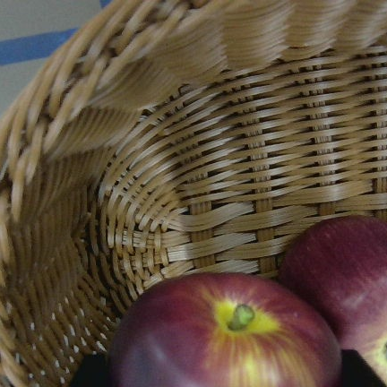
(1) I need the approach-axis distance from the fingertips to the red apple at <382, 300>.
Solution: 0.7 cm
(2) The red apple at <382, 300> is the target. How far do I shift sideways and vertically to align?
Options: right 6.6 cm, down 2.3 cm | left 6.6 cm, down 2.3 cm | right 6.6 cm, up 2.3 cm | left 6.6 cm, up 2.3 cm
Solution: right 6.6 cm, up 2.3 cm
(3) how far the dark maroon apple at <226, 367> from gripper fingers
Options: 4.7 cm | 2.5 cm | 9.0 cm
Solution: 4.7 cm
